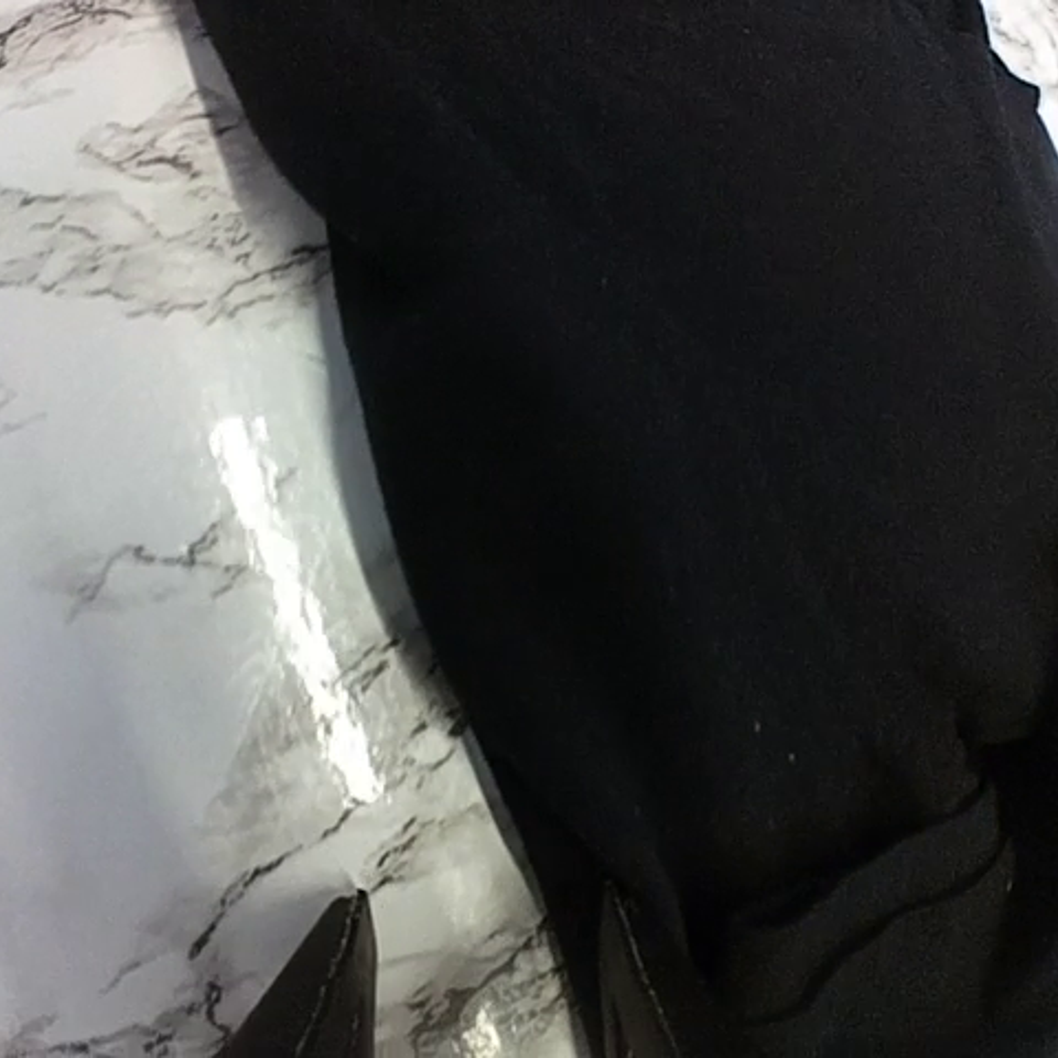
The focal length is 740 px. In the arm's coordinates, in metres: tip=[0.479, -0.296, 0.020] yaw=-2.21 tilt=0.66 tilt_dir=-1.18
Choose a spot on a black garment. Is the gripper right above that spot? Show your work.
Black garment: pixel (748, 395)
Going straight down, the gripper lands at: (464, 907)
Gap right in the picture ~ 0.051 m
Gap up in the picture ~ 0.082 m
Picture right, in the arm's axes = (cos(yaw), sin(yaw)) = (cos(-2.21), sin(-2.21)) = (-0.597, -0.803)
Picture up, in the arm's axes = (-sin(yaw), cos(yaw)) = (0.803, -0.597)
Move = gap right * picture right + gap up * picture up = 0.051 * (-0.597, -0.803) + 0.082 * (0.803, -0.597) = (0.035, -0.090) m
New position = tip + move = (0.479, -0.296) + (0.035, -0.090) = (0.514, -0.386) m
Distance to move = sqrt(0.035**2 + (-0.090)**2) = 0.097 m
Lined up (within 0.02 m)? 0.097 >= 0.02, so no
